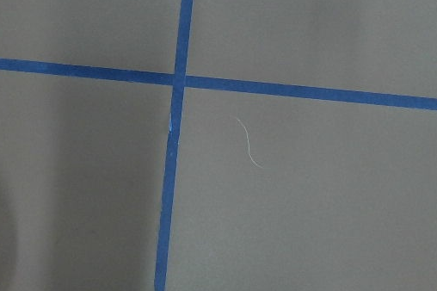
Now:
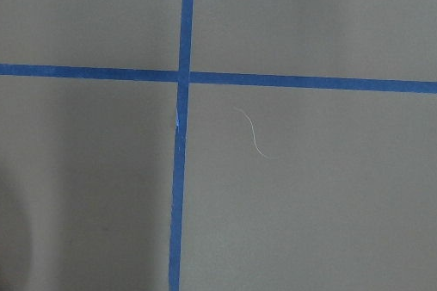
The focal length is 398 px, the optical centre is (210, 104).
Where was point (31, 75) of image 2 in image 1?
[22, 70]
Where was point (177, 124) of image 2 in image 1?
[170, 129]
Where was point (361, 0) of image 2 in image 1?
[368, 9]
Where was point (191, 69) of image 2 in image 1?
[187, 73]
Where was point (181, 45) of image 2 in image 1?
[178, 47]
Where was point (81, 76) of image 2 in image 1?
[73, 74]
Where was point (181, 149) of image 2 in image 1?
[173, 154]
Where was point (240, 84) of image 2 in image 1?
[237, 91]
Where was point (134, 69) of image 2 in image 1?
[128, 70]
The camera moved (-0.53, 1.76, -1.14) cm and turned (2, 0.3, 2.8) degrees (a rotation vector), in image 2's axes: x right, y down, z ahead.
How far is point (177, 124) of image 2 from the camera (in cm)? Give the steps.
Match in image 1: (170, 129)
Lens distortion: small
Without the rotation = (170, 129) rotated by (-2, -0.3, -2.8) degrees = (169, 145)
Parallax in y = 145 - 124 = 21 px
Pixels from centre = 145 - 104 = 41 px
Depth = (focal length * move down - pixels from centre * move ahead) / parallax = (398 * 1.76 - 41 * (-1.14)) / 21 = (700.48 - (-46.74)) / 21 = 747.22 / 21 = 35.6 cm
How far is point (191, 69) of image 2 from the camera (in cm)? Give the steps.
Match in image 1: (187, 73)
Lens distortion: small
Without the rotation = (187, 73) rotated by (-2, -0.3, -2.8) degrees = (184, 88)
Parallax in y = 88 - 69 = 19 px
Pixels from centre = 88 - 104 = -16 px
Depth = (focal length * move down - pixels from centre * move ahead) / parallax = (398 * 1.76 - (-16) * (-1.14)) / 19 = (700.48 - 18.24) / 19 = 682.24 / 19 = 35.9 cm
